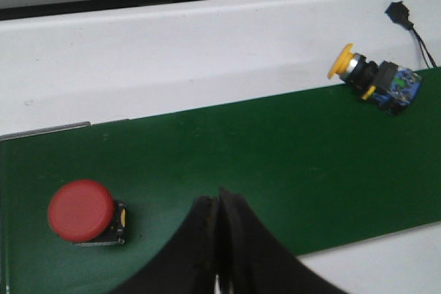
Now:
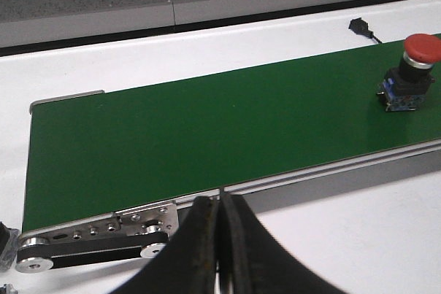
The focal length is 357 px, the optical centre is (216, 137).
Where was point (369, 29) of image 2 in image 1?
[410, 19]
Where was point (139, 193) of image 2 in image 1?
hidden
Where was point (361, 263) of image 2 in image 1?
out of view
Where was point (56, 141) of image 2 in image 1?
[34, 197]
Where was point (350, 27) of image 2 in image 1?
[387, 11]
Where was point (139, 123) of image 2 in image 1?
[134, 174]
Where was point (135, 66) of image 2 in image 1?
[125, 52]
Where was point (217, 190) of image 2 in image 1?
hidden
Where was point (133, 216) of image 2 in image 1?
out of view
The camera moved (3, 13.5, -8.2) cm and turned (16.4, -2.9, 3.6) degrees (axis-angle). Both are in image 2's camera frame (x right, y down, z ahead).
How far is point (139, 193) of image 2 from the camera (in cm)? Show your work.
Match in image 1: hidden, so can't triangulate
Depth by eye ≈ 31.9 cm
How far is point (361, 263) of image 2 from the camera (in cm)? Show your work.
Match in image 1: out of view, so can't triangulate
Depth by eye ≈ 34.8 cm
